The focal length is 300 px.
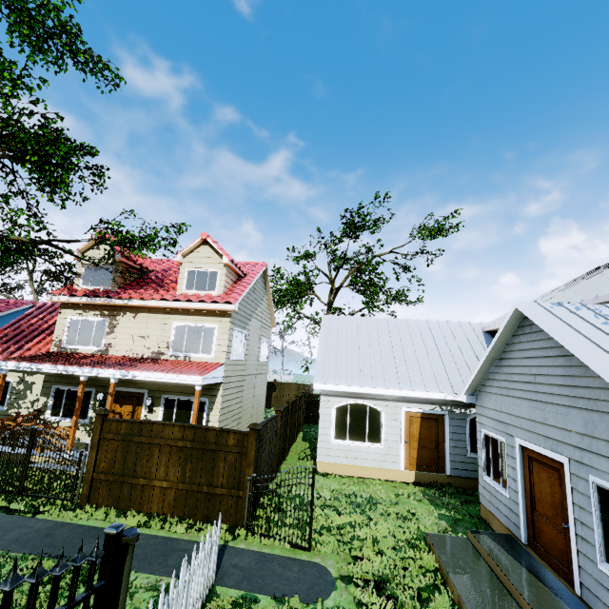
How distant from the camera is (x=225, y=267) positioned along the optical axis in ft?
43.7

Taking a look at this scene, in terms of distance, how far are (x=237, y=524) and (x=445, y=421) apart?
810cm

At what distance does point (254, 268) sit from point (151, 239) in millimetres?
4972

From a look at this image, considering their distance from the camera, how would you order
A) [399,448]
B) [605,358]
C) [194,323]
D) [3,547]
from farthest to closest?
[194,323], [399,448], [3,547], [605,358]

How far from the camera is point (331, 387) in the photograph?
11750 mm

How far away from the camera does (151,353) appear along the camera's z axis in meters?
12.9

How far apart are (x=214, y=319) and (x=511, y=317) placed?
10407mm

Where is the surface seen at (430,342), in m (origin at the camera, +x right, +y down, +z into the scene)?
(5.72, 1.71, 13.82)

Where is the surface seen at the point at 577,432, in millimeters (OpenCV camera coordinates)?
(4956, 2326, 5535)

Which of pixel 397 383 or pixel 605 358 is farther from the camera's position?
pixel 397 383

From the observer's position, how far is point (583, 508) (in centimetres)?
531

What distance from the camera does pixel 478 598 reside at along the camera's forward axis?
18.0 ft

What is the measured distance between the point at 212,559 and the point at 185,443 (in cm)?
304

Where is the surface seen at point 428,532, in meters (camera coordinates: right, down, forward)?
(3.26, 5.98, 8.00)

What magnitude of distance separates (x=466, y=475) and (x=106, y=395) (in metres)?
14.5

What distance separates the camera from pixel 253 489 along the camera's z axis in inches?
299

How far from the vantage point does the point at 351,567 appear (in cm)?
656

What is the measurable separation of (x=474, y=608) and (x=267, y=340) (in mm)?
15692

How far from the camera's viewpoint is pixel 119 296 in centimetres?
1297

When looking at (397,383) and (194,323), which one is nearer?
(397,383)

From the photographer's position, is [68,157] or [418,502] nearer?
[418,502]

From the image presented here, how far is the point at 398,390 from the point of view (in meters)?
11.5

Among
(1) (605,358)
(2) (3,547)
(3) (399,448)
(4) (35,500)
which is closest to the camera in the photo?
(1) (605,358)
